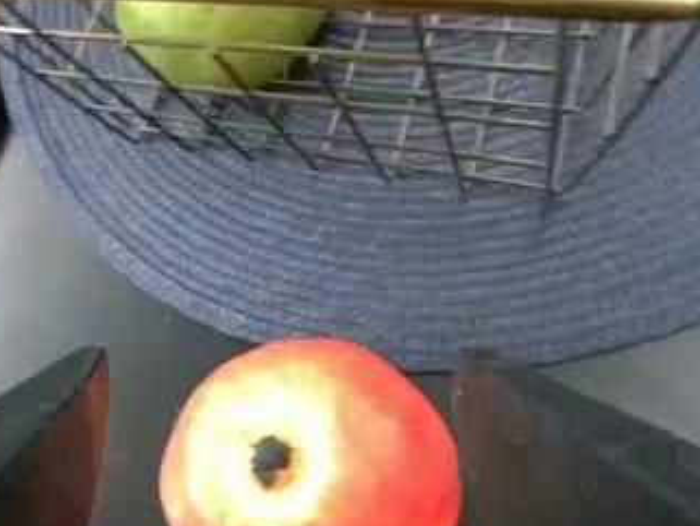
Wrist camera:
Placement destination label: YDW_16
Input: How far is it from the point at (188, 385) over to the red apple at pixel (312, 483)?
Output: I get 0.094 meters.
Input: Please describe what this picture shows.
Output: A red and pale yellow fruit lies between two dark gripper fingers on a dark surface, near a wire basket that stands on a woven blue-grey mat and has a green item in it.
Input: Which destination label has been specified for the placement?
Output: YDW_16
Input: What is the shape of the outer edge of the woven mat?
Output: The outer edge of the mat is curved.
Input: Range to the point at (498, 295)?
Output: The point at (498, 295) sits about 0.229 meters away.
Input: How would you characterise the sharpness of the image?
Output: Somewhat soft and blurry.
